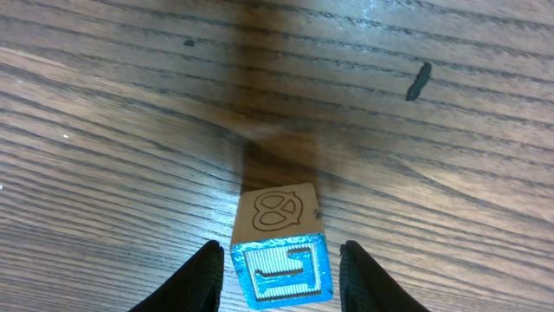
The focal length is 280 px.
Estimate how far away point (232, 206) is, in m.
0.115
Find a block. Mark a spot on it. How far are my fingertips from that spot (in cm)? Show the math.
Where the fingertips would meet: at (275, 256), depth: about 9.5 cm
Block: at (280, 255), depth: about 8.9 cm
Forward = object depth - fingertip depth = 8.9 - 9.5 = -0.6 cm
Right of the fingertips: about 0.2 cm
Down from the fingertips: about -0.3 cm
Straight-line distance = sqrt(forward^2 + right^2 + down^2) = sqrt((-0.6)^2 + 0.2^2 + (-0.3)^2) = 0.7 cm
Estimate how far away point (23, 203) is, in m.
0.114
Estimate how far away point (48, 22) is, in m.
0.088
